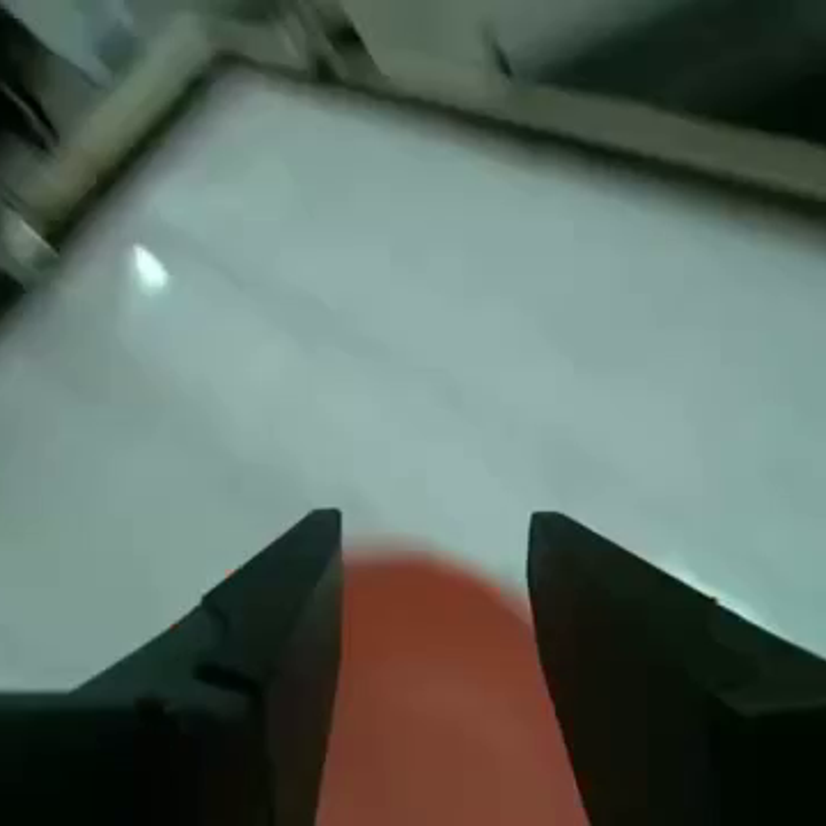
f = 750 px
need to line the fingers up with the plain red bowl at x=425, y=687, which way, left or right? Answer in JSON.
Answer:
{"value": "right"}
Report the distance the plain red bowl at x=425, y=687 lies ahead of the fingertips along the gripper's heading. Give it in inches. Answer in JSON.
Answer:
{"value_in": 5}
